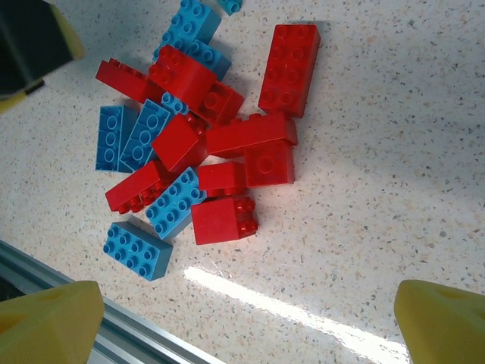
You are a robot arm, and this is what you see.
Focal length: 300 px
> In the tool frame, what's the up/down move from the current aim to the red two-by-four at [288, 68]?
Up: 53 mm.
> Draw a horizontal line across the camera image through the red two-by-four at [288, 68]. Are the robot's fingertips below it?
Yes.
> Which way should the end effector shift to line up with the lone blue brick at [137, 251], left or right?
Left.
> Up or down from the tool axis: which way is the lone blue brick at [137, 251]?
Down.
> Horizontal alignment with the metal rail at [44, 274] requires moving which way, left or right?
Left.
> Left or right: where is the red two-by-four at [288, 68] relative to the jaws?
Right.
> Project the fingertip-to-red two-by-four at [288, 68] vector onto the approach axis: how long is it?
165 mm.
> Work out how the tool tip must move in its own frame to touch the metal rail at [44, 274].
Left: 250 mm, down: 189 mm and forward: 208 mm.
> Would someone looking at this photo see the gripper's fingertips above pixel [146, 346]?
Yes.
